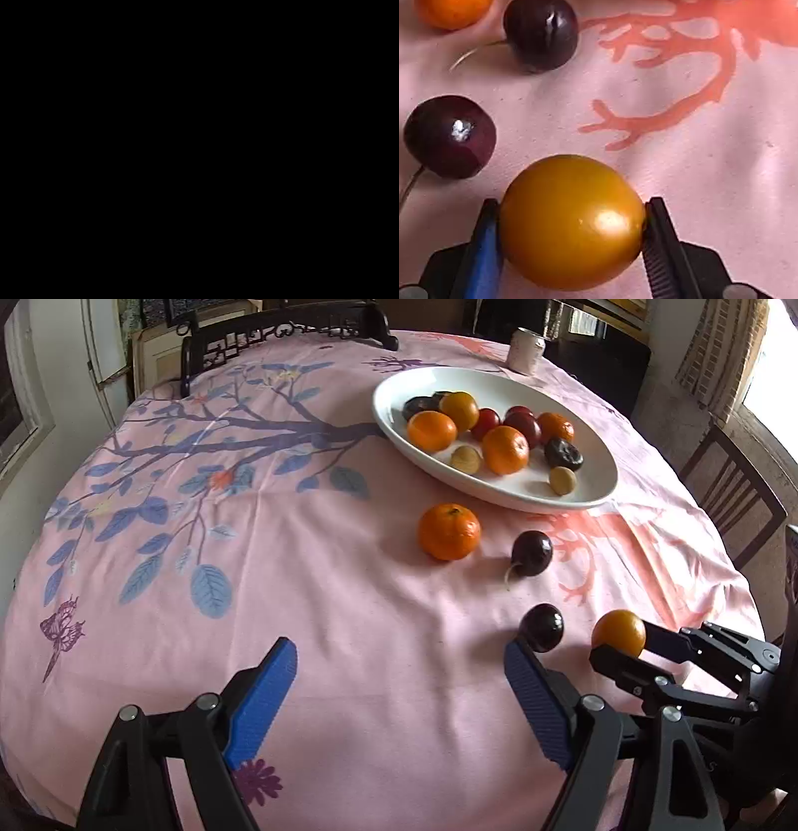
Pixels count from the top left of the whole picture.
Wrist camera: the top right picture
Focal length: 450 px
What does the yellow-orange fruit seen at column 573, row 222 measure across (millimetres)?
36 millimetres

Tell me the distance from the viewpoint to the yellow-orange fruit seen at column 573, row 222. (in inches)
4.1 inches

